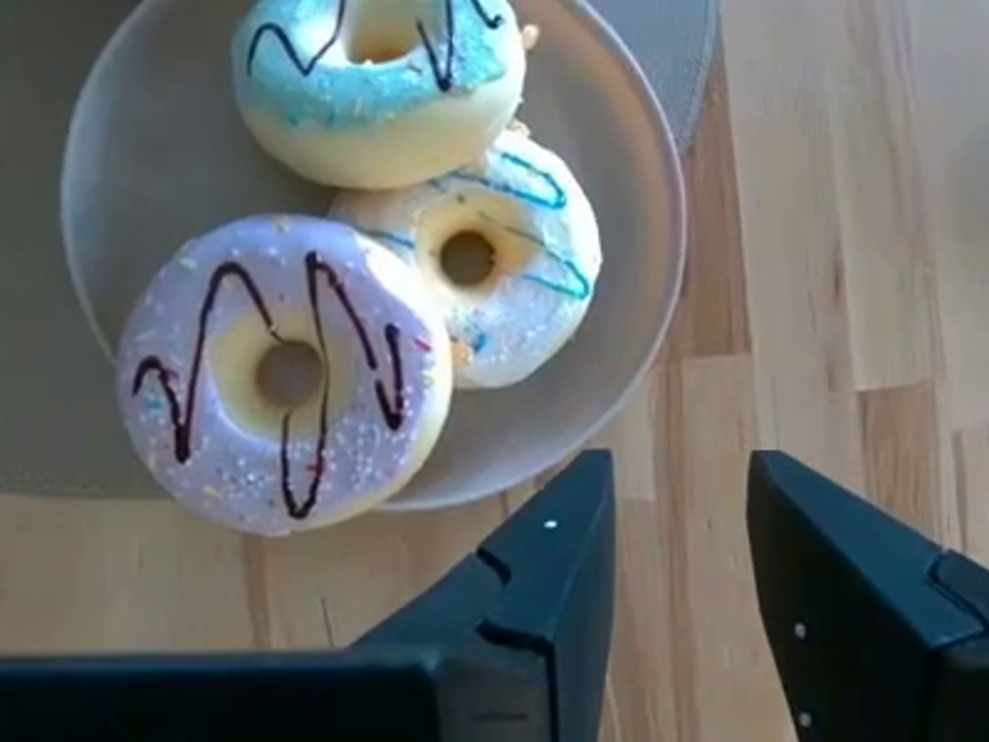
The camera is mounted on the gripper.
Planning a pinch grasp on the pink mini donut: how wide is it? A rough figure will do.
8 centimeters
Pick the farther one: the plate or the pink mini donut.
the plate
